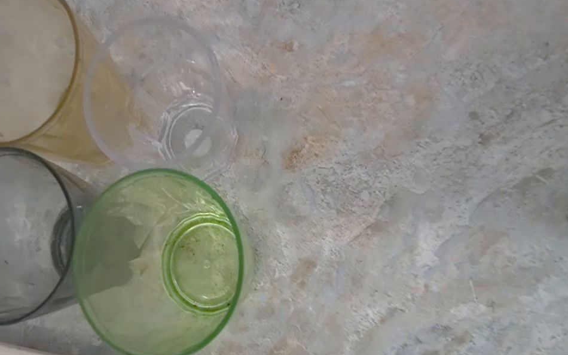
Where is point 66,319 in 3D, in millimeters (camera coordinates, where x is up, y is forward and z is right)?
(-85, 239, -139)

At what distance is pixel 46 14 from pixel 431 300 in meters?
0.23

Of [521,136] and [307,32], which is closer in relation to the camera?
[521,136]

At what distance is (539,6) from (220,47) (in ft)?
0.58

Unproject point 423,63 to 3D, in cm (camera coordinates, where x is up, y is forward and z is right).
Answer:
(5.8, 24.4, 7.7)

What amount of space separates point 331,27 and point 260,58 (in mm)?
45

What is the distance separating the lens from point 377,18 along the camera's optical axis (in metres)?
0.25

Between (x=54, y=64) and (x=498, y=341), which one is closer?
(x=54, y=64)

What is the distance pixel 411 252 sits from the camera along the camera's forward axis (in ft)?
0.73

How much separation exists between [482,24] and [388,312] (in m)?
0.16

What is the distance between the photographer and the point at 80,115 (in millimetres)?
188

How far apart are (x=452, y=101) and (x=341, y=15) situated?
79 millimetres

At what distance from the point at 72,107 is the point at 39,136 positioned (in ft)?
0.06

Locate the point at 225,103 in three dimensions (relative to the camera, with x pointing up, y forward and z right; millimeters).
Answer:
(40, 253, -37)

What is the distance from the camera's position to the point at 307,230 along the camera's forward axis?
0.23 metres

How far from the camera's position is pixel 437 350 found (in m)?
0.21

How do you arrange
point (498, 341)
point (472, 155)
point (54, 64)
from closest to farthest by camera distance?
point (54, 64)
point (498, 341)
point (472, 155)

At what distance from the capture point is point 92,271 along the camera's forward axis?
0.17 m

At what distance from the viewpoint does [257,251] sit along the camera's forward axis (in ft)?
0.77

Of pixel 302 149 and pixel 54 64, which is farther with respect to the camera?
pixel 302 149

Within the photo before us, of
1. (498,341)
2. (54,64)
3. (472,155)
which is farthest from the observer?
(472,155)

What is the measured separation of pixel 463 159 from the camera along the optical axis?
231 mm

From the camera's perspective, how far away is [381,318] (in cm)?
21.8
